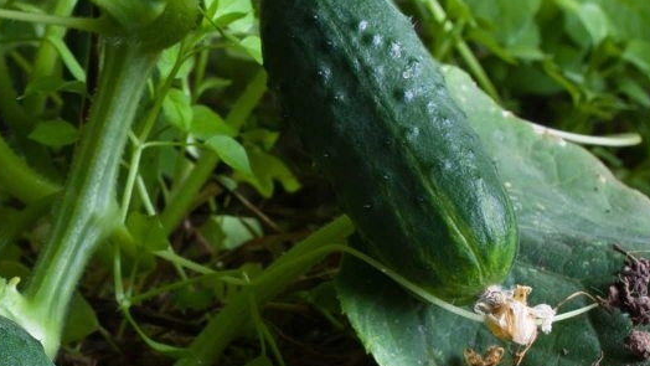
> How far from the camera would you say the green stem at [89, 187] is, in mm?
approximately 565 millimetres
